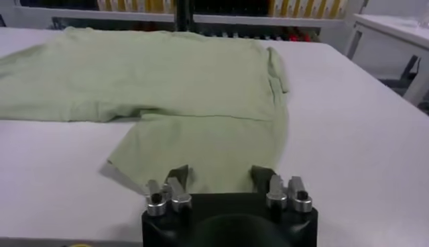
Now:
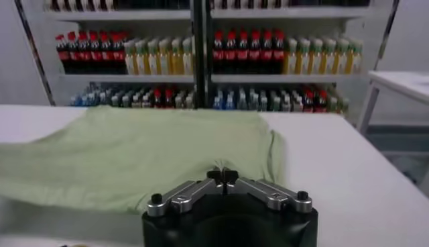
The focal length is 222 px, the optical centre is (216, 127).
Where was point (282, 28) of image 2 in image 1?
out of view
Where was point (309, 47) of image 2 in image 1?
out of view
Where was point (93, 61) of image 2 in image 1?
out of view
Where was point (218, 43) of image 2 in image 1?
out of view
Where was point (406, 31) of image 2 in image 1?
out of view
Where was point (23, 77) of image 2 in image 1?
out of view
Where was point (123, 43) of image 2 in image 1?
out of view
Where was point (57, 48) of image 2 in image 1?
out of view
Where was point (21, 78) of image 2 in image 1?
out of view
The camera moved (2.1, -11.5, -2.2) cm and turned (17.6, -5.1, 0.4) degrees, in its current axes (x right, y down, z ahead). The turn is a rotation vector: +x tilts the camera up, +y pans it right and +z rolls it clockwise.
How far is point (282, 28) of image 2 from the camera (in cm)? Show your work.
Same point in image 1: out of view, so can't triangulate
Depth ≈ 151.0 cm
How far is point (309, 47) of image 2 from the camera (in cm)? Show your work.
Same point in image 1: out of view, so can't triangulate
Depth ≈ 130.9 cm
